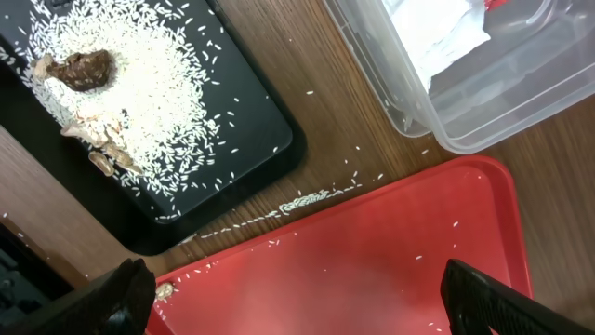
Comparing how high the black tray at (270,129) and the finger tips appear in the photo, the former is higher.
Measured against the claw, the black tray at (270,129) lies left.
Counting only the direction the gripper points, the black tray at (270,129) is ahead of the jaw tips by 19 centimetres.
